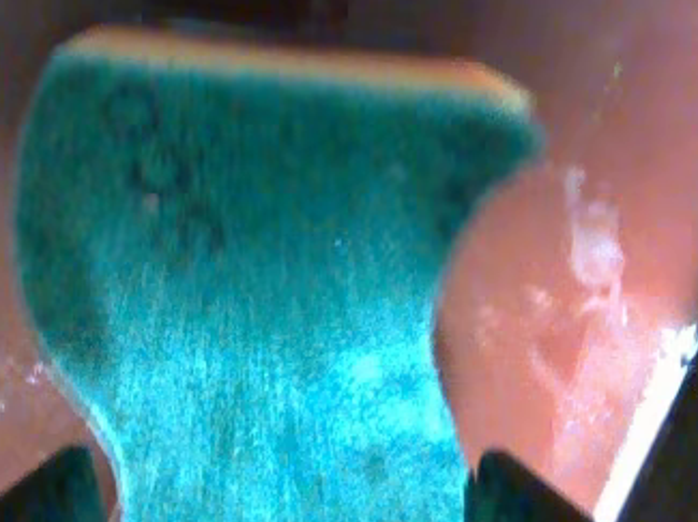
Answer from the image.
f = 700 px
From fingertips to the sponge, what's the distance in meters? approx. 0.042 meters
